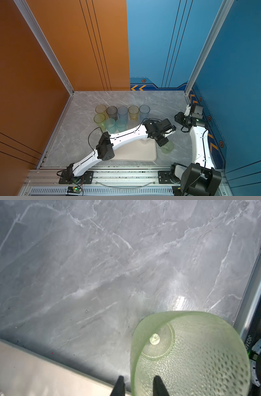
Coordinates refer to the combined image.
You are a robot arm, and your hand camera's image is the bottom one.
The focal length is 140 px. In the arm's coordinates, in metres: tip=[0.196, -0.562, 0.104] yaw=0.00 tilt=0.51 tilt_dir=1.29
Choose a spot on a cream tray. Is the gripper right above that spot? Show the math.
Cream tray: at (7, 365)
Going straight down, the gripper lands at: (138, 385)
Gap right in the picture ≈ -0.130 m
Gap up in the picture ≈ -0.011 m (measured parallel to the ground, though from here the point appears above the landing spot)
Picture right, in the arm's axes = (cos(yaw), sin(yaw)) = (cos(0.00), sin(0.00)) = (1.000, 0.000)
Picture up, in the arm's axes = (-sin(yaw), cos(yaw)) = (0.000, 1.000)
Move = gap right · picture right + gap up · picture up = -0.130 · (1.000, 0.000) + (-0.011) · (0.000, 1.000) = (-0.130, -0.011) m
New position = tip + move = (0.196, -0.562) + (-0.130, -0.011) = (0.066, -0.573) m
Distance to move = √((-0.130)² + (-0.011)²) = 0.130 m
Lined up (within 0.02 m)? 0.130 ≥ 0.02, so no
